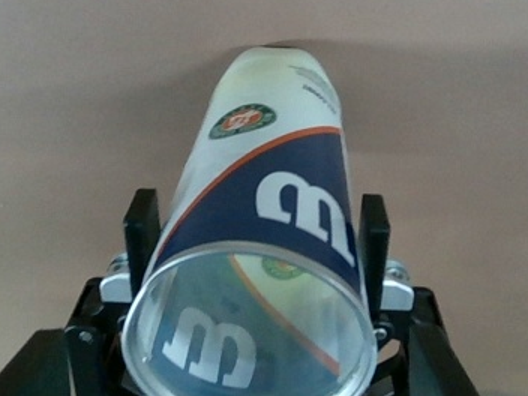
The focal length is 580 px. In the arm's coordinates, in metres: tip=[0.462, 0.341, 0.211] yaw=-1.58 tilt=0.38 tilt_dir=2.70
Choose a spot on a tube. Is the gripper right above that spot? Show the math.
Tube: pixel (272, 215)
Where the gripper would land: (251, 296)
Offset right in the picture ≈ 0.007 m
Offset up in the picture ≈ 0.031 m
Picture right, in the arm's axes = (cos(yaw), sin(yaw)) = (cos(-1.58), sin(-1.58)) = (-0.009, -1.000)
Picture up, in the arm's axes = (-sin(yaw), cos(yaw)) = (1.000, -0.009)
Move = offset right × picture right + offset up × picture up = 0.007 × (-0.009, -1.000) + 0.031 × (1.000, -0.009) = (0.031, -0.007) m
Target = tip + move = (0.462, 0.341) + (0.031, -0.007) = (0.493, 0.334) m
Length of the move = √(0.031² + (-0.007)²) = 0.032 m
Lined up (within 0.02 m)? 0.032 ≥ 0.02, so no
